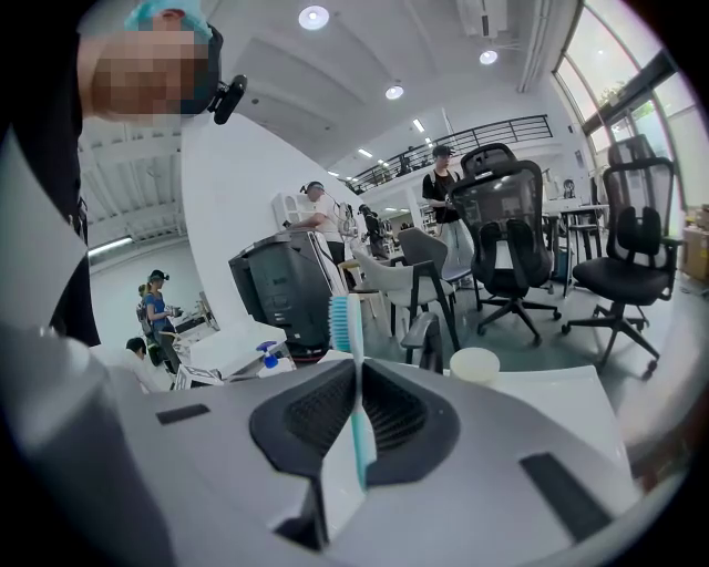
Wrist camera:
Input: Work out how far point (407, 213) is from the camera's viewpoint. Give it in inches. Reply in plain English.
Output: Point (407, 213) appears at a camera distance of 224.4in.
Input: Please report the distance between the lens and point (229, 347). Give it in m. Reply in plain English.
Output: The estimated depth of point (229, 347) from the camera is 0.739m.
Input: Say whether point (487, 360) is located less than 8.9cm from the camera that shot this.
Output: No
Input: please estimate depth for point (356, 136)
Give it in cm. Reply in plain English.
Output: In camera coordinates, point (356, 136) has a depth of 496.2cm.
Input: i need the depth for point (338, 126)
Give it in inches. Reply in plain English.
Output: The z-distance from the camera to point (338, 126) is 182.0in.
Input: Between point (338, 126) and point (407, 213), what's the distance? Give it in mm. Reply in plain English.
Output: The straight-line distance between point (338, 126) and point (407, 213) is 3991mm.
